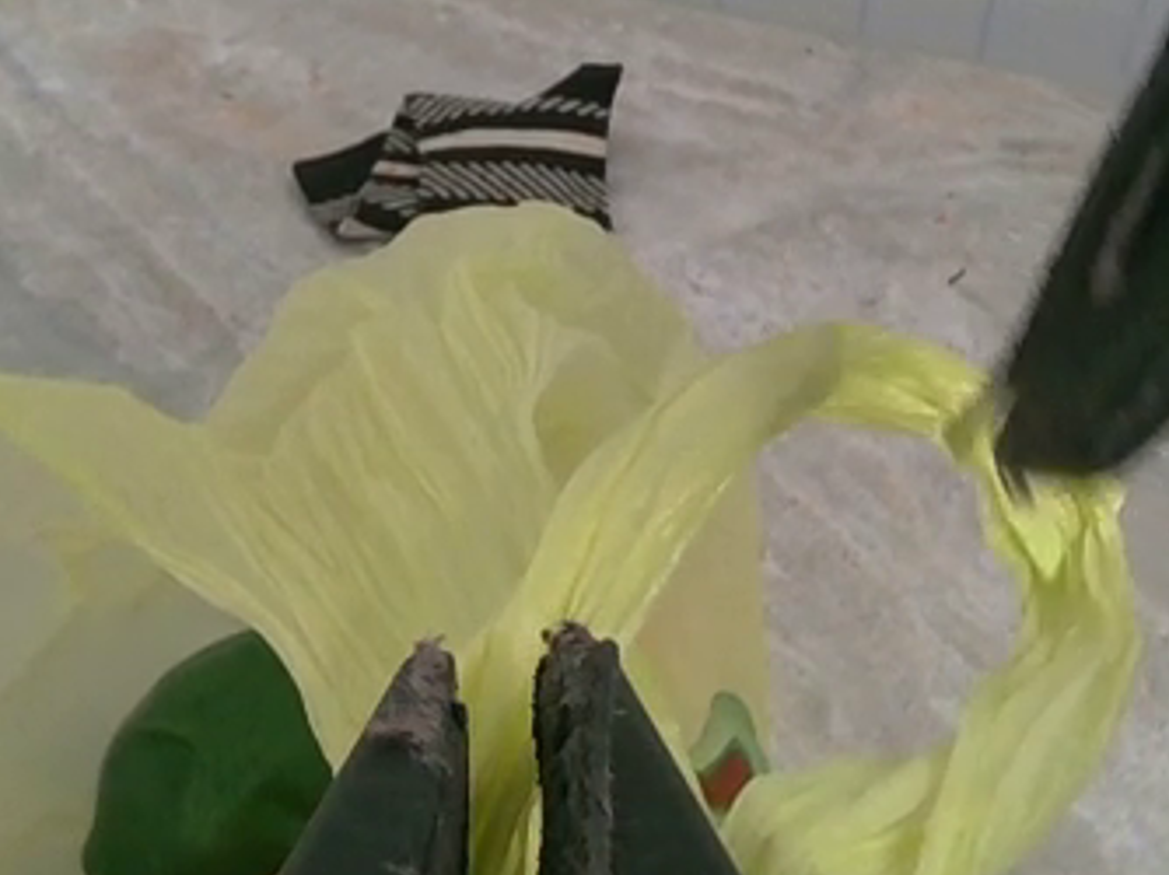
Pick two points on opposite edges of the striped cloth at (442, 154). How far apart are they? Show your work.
Physical size ~ 12.9 cm
Opposite edges: (298, 163), (605, 144)
Size in pixels = sqrt((605 - 298)**2 + (163 - 144)**2) = 308 px
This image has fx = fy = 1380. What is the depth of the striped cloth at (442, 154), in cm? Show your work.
Distance = focal length * physical size / size in pixels = 1380 * 12.9 / 308 = 57.8 cm
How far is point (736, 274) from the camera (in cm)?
52.4
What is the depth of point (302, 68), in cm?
65.9
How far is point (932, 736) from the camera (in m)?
0.368
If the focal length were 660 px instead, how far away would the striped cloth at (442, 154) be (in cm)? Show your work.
Distance = focal length * physical size / size in pixels = 660 * 12.9 / 308 = 27.6 cm
